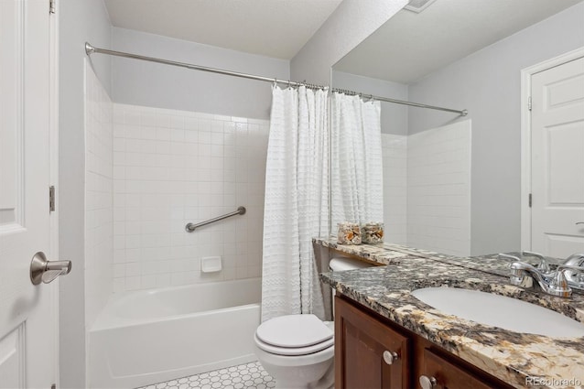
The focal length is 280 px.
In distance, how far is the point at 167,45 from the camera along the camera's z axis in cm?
237

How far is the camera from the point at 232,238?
2569 mm

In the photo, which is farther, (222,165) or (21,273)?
(222,165)

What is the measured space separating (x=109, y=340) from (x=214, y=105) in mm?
1912

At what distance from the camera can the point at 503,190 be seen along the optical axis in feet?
3.11

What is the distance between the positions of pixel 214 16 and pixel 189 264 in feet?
6.52

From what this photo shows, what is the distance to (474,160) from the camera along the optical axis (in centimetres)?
105

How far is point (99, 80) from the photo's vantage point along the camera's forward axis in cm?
180

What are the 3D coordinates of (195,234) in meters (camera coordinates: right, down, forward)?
(-0.85, 0.35, 2.45)

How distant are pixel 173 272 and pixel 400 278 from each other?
2.02 m

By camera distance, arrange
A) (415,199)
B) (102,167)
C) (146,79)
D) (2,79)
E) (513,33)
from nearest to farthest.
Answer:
(2,79) → (513,33) → (415,199) → (102,167) → (146,79)

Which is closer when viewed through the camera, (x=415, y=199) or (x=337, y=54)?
(x=415, y=199)

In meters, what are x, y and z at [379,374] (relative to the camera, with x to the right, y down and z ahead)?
(0.23, 0.47, 0.74)

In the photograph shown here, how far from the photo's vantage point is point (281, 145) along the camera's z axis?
1906mm

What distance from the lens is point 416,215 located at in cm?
132

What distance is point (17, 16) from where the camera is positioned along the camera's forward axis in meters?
0.59

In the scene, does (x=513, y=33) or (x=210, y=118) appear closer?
(x=513, y=33)

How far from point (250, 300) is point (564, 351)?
232cm

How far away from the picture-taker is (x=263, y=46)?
249 centimetres

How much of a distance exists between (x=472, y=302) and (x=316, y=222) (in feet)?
3.77

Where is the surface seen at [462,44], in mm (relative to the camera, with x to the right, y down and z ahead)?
(672, -591, 1100)

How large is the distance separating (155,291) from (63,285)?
111cm

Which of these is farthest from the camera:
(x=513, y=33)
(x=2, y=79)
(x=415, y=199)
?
(x=415, y=199)
